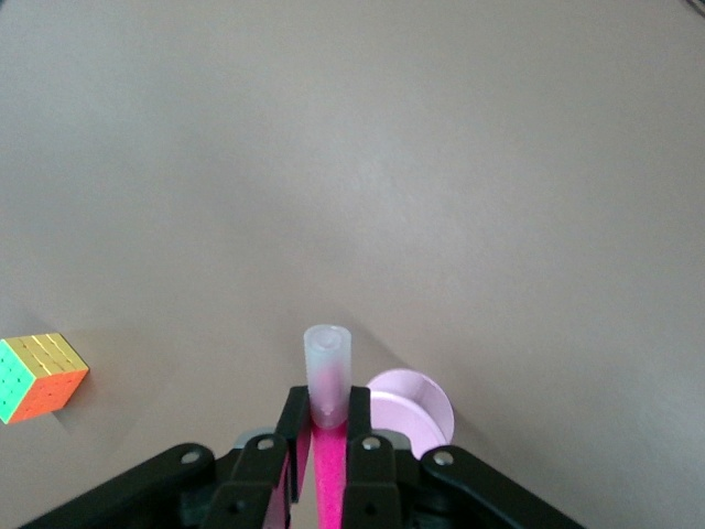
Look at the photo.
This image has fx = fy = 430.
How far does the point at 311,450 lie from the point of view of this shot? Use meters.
about 0.232 meters
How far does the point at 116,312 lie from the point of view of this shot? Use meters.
about 0.449 meters
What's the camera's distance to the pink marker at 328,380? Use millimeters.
about 142 millimeters
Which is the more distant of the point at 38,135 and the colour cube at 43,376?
the point at 38,135
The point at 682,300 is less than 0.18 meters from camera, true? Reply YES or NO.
NO
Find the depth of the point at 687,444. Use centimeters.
about 30.0 centimeters
